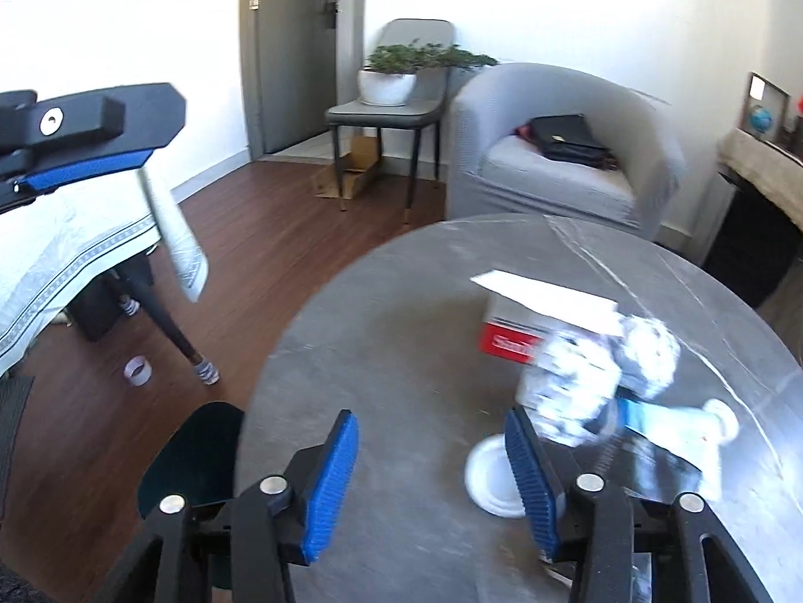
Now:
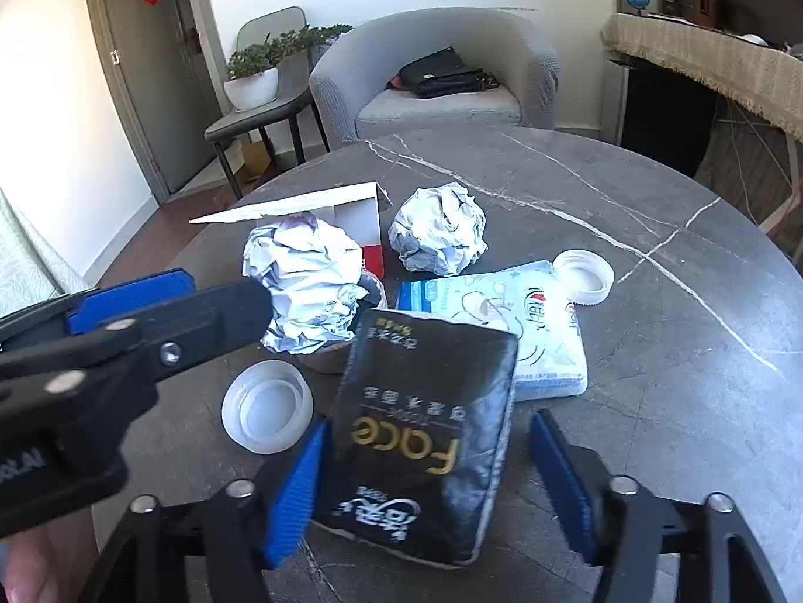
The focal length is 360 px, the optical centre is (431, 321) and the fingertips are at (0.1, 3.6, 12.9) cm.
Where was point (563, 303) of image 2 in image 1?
[715, 446]
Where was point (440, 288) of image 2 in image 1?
[646, 412]
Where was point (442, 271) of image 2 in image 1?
[641, 394]
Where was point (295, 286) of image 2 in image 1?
[578, 392]
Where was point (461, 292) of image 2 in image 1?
[660, 420]
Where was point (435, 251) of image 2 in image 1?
[647, 380]
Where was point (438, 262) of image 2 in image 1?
[643, 388]
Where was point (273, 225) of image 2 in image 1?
[572, 333]
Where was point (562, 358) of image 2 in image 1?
[709, 485]
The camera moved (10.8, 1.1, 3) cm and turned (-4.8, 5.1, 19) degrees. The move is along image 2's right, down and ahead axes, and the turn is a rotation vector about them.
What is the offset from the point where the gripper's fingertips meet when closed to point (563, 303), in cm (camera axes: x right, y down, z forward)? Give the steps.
In image 1: (715, 446)
Lens distortion: too large to triangulate
Depth ≈ 13.3 cm
Right of the camera ≈ 5.1 cm
Down from the camera ≈ -0.7 cm
From the fingertips = (right, down, depth) - fingertips = (5.1, -0.7, 13.3) - (0.1, 3.6, 12.9) = (5.0, -4.3, 0.4) cm
Is that point where the fingertips would close? no
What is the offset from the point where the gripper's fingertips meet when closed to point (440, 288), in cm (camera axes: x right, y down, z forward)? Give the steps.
In image 1: (646, 412)
Lens distortion: too large to triangulate
Depth ≈ 15.0 cm
Right of the camera = (x - centre x) * depth / focal length = (440 - 431) * 15.0 / 360 = 0.4 cm
Down from the camera = (y - centre y) * depth / focal length = (288 - 321) * 15.0 / 360 = -1.4 cm
From the fingertips = (right, down, depth) - fingertips = (0.4, -1.4, 15.0) - (0.1, 3.6, 12.9) = (0.3, -5.0, 2.1) cm
Is that point where the fingertips would close? no
